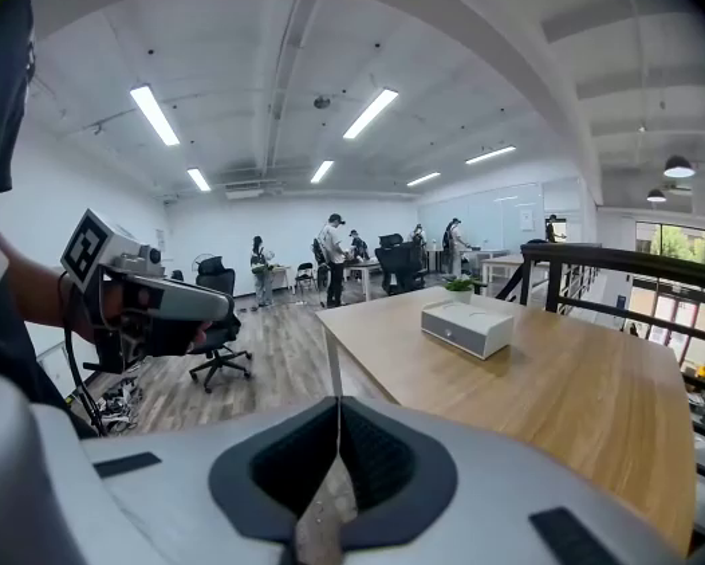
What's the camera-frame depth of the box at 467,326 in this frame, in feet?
1.6 ft
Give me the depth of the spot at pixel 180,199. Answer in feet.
13.7 ft
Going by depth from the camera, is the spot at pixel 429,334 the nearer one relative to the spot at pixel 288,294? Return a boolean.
true
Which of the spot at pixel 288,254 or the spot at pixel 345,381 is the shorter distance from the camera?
the spot at pixel 345,381
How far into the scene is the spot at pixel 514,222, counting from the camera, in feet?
13.6 ft
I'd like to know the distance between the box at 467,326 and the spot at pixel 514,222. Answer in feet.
17.6 ft
